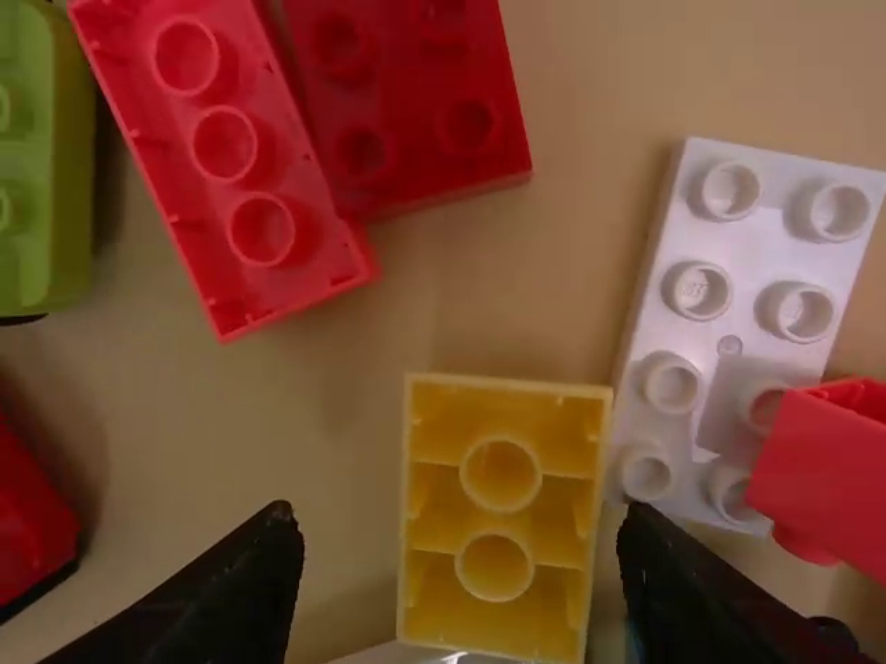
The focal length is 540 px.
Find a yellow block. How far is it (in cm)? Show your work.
Position in the image: (463, 511)
Endpoints: (403, 511), (596, 526)
Size in the image = sqrt((596 - 403)**2 + (526 - 511)**2) = 194 px
Actual size ~ 3.1 cm
Depth = focal length * actual size / size in the image = 540 * 3.1 / 194 = 8.6 cm
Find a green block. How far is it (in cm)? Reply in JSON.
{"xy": [47, 90], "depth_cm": 9.1}
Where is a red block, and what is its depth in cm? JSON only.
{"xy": [188, 72], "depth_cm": 9.8}
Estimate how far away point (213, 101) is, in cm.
9.7
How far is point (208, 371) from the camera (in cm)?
11.7
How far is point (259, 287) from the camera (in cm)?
10.4
